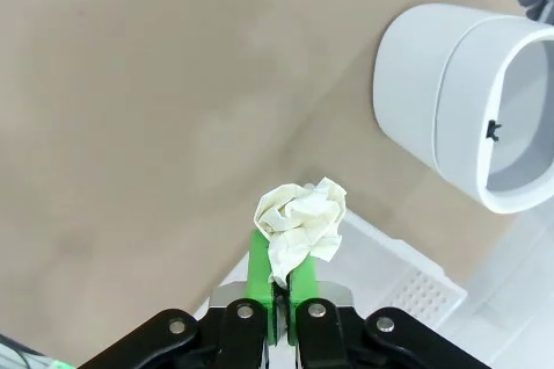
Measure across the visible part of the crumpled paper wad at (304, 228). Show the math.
Actual span ≈ 2.4 cm
Edges: (268, 240), (343, 217)
Span in pixels = √((343 − 268)² + (240 − 217)²) = 78 px
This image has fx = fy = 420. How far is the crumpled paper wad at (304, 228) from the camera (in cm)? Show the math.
Distance = focal length × actual span ÷ span in pixels = 420 × 2.4 ÷ 78 = 12.9 cm
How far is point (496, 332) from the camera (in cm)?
125.5
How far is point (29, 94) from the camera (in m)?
0.265
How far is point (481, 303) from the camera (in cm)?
137.3
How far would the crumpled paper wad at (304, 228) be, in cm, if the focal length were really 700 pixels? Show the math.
Distance = focal length × actual span ÷ span in pixels = 700 × 2.4 ÷ 78 = 21.5 cm
